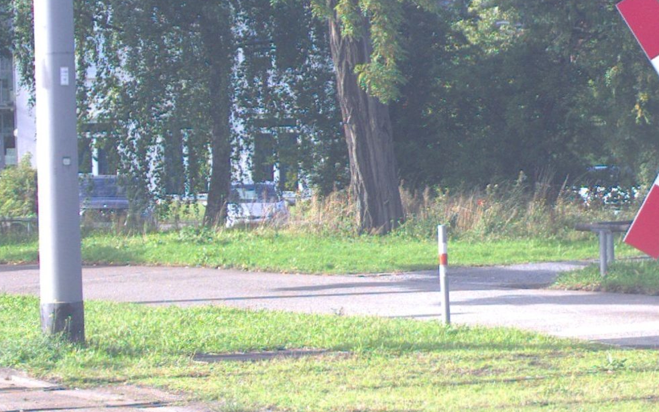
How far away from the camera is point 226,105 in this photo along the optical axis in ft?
132

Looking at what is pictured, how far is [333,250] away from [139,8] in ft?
31.6

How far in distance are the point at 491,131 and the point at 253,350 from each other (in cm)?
2387

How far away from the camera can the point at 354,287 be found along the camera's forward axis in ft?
86.4

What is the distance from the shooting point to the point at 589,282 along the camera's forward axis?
25.3 m

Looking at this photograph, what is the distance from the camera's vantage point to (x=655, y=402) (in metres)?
14.7

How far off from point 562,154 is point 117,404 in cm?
2715

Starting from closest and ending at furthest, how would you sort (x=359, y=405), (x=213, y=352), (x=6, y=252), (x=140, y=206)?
(x=359, y=405), (x=213, y=352), (x=6, y=252), (x=140, y=206)

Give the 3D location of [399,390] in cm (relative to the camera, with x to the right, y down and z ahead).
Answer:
(47, 123, 1542)

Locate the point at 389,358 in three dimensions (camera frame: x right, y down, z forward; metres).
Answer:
(0.47, 1.19, 18.02)

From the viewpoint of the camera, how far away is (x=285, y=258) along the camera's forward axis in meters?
29.5

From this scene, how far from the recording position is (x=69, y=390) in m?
16.1

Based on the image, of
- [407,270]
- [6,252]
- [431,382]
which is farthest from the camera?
[6,252]

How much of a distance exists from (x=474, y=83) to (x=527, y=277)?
50.7 ft

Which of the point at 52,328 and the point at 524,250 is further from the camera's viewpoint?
the point at 524,250

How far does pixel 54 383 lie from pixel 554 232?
54.3 ft

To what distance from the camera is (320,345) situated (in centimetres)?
1891

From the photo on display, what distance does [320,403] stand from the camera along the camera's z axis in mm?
14310

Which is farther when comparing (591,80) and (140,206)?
(591,80)

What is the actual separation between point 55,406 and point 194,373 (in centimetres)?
204

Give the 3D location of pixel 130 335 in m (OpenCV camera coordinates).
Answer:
(-1.67, 1.08, 19.27)

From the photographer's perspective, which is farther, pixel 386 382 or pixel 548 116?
pixel 548 116

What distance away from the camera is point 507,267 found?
28716 mm
